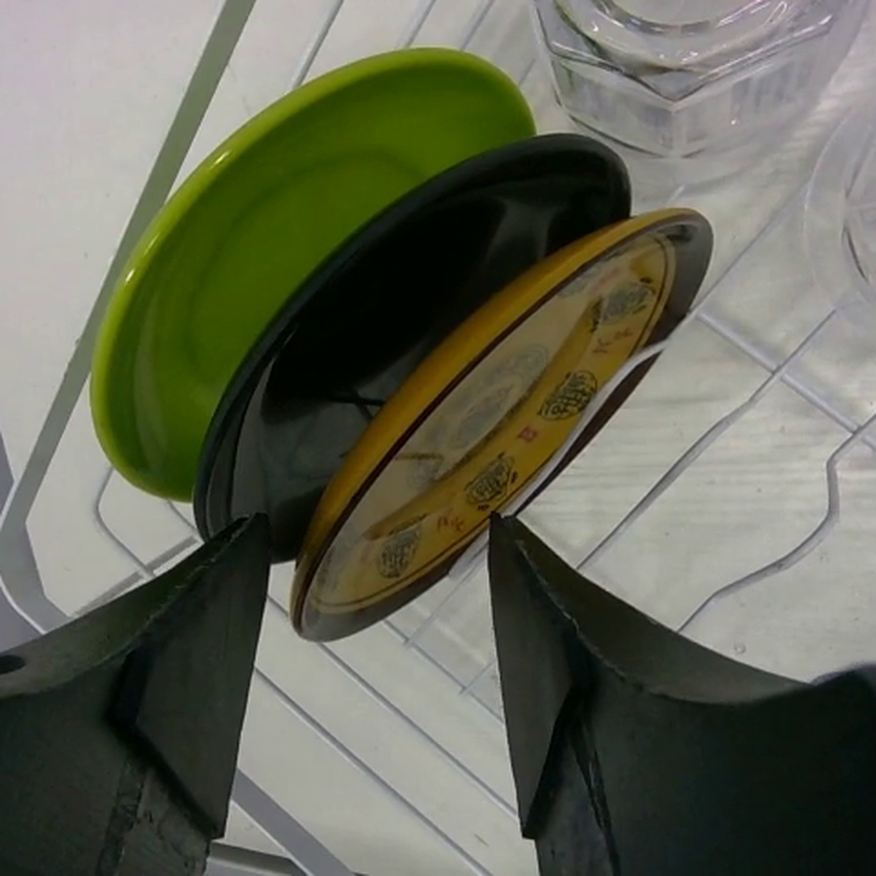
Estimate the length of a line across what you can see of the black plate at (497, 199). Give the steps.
True size ≈ 11.9 cm
Edges: (198, 522), (577, 135)
Size in pixels = √((577 − 198)² + (522 − 135)²) = 542 px
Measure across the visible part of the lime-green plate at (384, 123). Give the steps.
True size ≈ 11.8 cm
Edges: (99, 433), (458, 51)
Size in pixels = √((458 − 99)² + (433 − 51)²) = 524 px
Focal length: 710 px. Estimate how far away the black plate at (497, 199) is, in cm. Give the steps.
Depth = focal length × true size / size in pixels = 710 × 11.9 / 542 = 15.6 cm
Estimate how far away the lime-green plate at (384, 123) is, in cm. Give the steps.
Depth = focal length × true size / size in pixels = 710 × 11.8 / 524 = 16.0 cm
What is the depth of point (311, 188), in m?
0.172
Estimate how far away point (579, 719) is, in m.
0.070
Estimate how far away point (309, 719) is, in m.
0.350
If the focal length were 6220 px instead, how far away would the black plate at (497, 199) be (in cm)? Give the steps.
Depth = focal length × true size / size in pixels = 6220 × 11.9 / 542 = 136.6 cm
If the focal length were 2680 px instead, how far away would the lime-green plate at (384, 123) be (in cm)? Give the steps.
Depth = focal length × true size / size in pixels = 2680 × 11.8 / 524 = 60.4 cm
